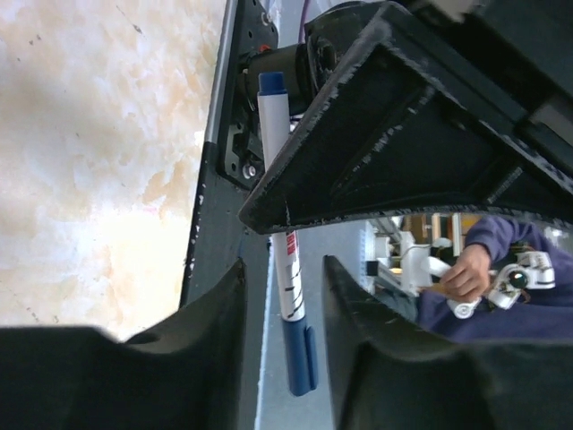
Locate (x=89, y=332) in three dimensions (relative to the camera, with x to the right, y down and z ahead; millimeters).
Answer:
(-17, 10, 34)

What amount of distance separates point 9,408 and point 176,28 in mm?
315

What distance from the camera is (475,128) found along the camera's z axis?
111mm

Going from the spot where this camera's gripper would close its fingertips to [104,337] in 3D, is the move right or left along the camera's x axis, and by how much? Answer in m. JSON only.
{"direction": "left", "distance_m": 0.016}

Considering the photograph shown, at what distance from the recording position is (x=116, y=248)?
233mm

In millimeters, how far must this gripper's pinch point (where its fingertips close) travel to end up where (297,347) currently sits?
43

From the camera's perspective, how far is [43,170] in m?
0.194

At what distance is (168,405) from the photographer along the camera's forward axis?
36 mm

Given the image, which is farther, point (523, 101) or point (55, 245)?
point (55, 245)

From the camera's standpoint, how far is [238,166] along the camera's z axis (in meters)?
0.347

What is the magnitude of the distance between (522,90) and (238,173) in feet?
0.873

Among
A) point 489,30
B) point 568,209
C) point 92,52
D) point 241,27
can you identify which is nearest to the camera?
point 489,30

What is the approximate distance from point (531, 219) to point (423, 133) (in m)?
0.043

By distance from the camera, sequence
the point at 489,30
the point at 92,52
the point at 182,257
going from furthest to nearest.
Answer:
the point at 182,257
the point at 92,52
the point at 489,30

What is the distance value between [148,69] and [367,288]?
59.1cm

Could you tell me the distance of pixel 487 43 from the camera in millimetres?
97

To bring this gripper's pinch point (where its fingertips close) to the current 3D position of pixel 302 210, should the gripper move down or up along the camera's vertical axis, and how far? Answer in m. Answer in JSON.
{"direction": "up", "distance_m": 0.021}

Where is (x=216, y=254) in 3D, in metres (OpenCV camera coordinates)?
(-0.058, 0.033, 0.320)

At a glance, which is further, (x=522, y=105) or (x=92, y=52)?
(x=92, y=52)

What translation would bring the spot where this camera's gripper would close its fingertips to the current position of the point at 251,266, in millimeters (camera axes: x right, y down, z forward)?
(-34, 29, 215)

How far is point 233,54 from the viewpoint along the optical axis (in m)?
0.357

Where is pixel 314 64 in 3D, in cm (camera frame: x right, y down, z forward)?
(2.3, -12.2, 31.2)

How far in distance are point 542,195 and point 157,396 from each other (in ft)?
0.403

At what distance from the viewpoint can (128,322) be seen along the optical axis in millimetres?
238

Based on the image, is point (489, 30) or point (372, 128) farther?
point (372, 128)

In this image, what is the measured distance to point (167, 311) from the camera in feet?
0.883

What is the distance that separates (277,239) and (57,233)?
0.405 ft
